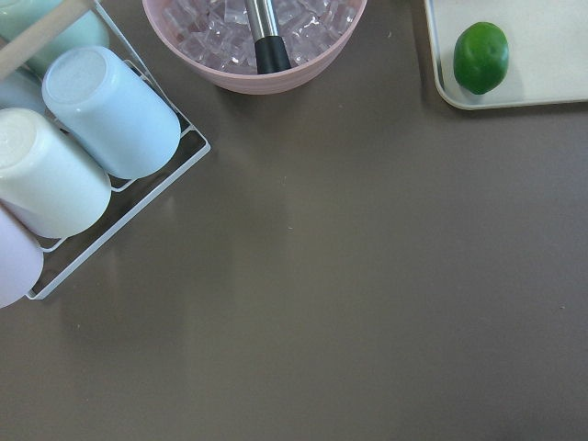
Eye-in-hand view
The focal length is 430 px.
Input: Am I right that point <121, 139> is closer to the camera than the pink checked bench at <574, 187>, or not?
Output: I can't tell, because I don't see any pink checked bench.
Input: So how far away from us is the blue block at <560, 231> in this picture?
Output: This photo doesn't show any blue block.
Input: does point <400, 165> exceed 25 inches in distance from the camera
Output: no
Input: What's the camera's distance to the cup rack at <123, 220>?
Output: Approximately 16.6 inches.
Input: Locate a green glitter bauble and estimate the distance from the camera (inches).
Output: I don't see any green glitter bauble in this image.
